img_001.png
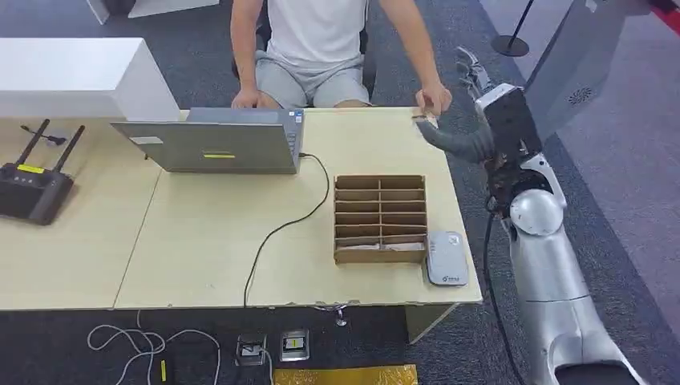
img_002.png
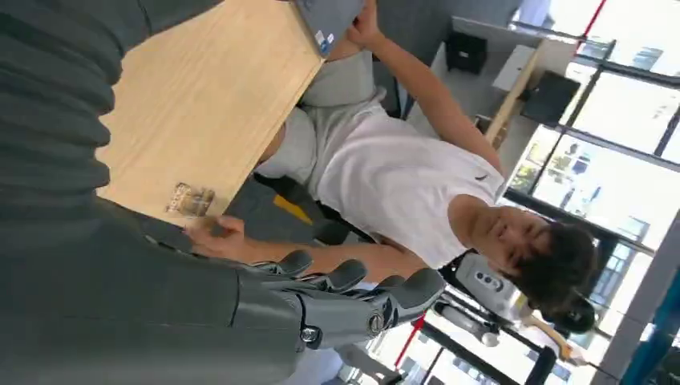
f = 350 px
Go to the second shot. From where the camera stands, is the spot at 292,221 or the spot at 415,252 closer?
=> spot at 415,252
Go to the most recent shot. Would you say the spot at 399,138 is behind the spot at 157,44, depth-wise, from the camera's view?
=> Yes.
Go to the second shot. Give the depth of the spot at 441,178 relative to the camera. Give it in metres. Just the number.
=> 0.922
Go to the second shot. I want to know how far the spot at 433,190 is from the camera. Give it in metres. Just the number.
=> 0.918
